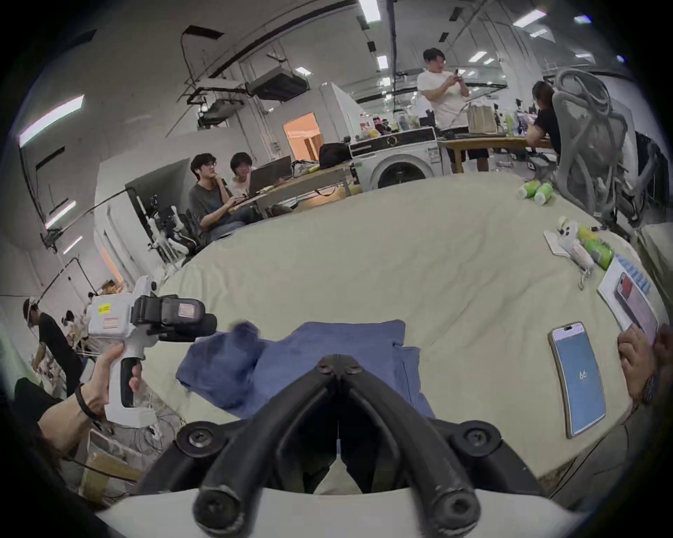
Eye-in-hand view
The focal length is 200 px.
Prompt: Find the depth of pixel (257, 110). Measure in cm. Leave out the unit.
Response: 454.2

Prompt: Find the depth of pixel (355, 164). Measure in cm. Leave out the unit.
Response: 122.9

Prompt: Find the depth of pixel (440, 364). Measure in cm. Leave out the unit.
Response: 20.2

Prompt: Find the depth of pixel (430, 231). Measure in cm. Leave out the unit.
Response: 45.5

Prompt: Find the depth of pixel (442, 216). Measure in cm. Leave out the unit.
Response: 50.1

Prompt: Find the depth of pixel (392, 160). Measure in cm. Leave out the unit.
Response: 115.4

